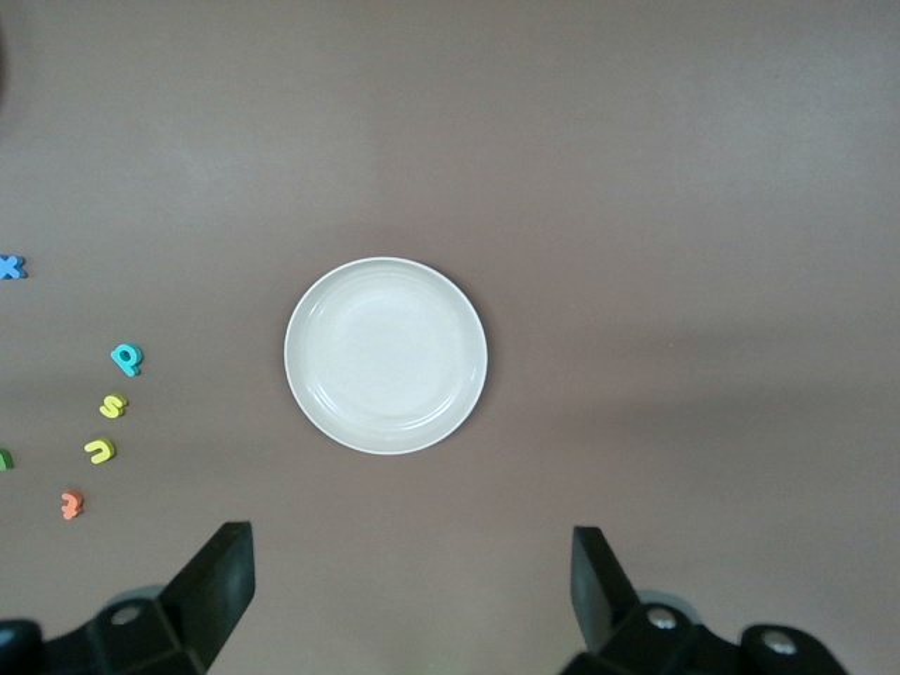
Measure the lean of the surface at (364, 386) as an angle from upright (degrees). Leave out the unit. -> 88
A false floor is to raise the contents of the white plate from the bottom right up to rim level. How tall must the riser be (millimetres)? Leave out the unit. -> 16
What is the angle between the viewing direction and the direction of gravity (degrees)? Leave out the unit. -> 12
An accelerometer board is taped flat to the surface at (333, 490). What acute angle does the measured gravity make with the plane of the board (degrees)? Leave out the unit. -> 90
